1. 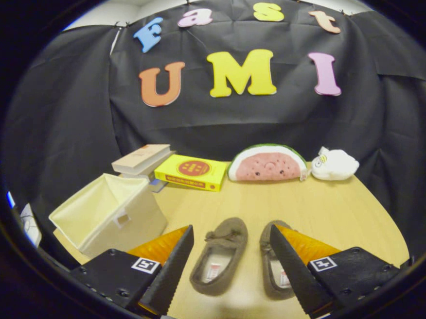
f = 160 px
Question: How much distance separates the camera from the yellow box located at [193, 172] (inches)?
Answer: 23.7 inches

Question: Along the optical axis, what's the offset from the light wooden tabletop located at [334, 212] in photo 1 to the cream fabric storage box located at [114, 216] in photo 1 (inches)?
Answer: -3.7 inches

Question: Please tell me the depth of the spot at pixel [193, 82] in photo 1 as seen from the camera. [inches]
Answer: 31.7 inches

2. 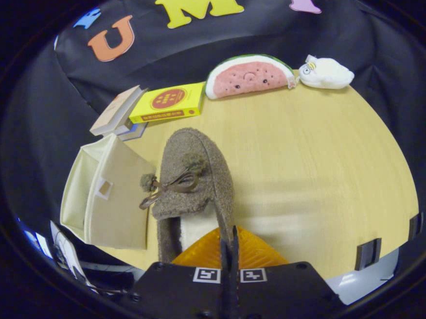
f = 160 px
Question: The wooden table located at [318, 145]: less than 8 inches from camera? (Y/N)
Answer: N

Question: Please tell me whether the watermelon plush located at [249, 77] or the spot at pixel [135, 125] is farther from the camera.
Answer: The spot at pixel [135, 125]

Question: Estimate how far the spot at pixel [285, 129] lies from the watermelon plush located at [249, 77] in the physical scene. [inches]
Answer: 9.0 inches

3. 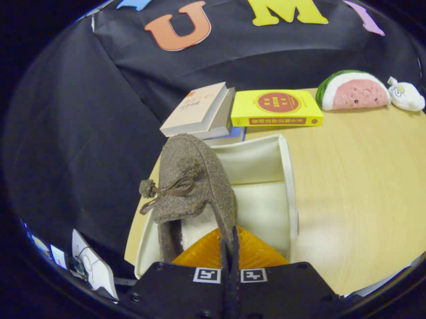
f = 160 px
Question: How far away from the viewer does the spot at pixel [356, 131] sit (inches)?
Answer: 12.1 inches

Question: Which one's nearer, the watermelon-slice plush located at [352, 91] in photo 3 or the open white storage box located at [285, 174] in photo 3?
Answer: The open white storage box

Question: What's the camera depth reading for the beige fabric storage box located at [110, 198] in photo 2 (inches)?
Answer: 10.1 inches

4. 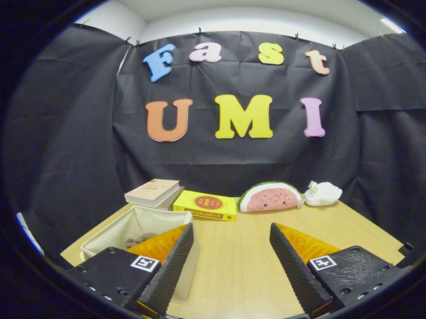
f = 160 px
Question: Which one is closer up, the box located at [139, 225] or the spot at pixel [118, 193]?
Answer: The box located at [139, 225]

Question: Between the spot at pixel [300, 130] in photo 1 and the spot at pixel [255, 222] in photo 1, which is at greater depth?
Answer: The spot at pixel [300, 130] in photo 1

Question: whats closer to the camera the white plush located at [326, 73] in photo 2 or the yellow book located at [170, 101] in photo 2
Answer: The white plush

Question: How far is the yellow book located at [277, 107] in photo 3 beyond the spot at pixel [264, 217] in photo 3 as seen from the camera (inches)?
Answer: 5.7 inches

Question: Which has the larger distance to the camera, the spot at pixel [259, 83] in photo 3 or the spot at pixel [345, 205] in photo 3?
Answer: The spot at pixel [259, 83] in photo 3

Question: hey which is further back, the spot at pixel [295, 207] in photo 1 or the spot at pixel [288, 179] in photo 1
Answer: The spot at pixel [288, 179] in photo 1

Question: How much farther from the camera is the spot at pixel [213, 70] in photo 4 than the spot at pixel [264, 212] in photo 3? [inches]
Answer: 25.0 inches

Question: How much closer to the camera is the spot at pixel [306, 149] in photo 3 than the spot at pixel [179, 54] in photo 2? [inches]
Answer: 9.8 inches

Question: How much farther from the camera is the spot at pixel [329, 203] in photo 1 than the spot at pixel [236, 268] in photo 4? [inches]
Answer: 2.3 inches

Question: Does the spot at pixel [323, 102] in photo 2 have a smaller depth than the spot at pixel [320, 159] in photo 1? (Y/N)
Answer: Y

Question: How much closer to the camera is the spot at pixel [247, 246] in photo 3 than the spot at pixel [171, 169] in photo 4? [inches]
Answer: 36.5 inches

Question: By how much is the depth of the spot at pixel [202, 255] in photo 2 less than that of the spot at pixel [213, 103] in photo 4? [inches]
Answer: 34.0 inches

